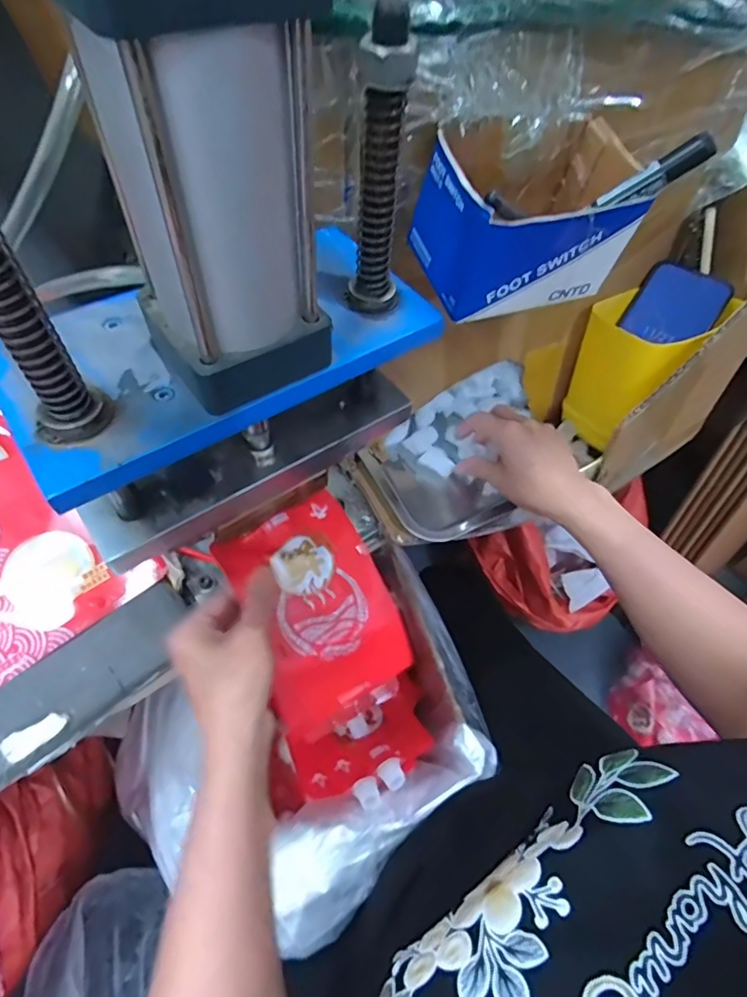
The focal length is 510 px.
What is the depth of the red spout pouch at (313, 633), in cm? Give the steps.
Endpoints: (252, 529), (348, 718)
Actual size: about 16.7 cm
Size in pixels = sqrt((348 - 252)^2 + (718 - 529)^2) = 212 px
Distance from the camera = focal length * actual size / size in pixels = 510 * 16.7 / 212 = 40.2 cm
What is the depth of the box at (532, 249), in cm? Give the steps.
Endpoints: (414, 207), (612, 269)
Actual size: about 13.3 cm
Size in pixels = sqrt((612 - 414)^2 + (269 - 207)^2) = 207 px
Distance from the camera = focal length * actual size / size in pixels = 510 * 13.3 / 207 = 32.8 cm
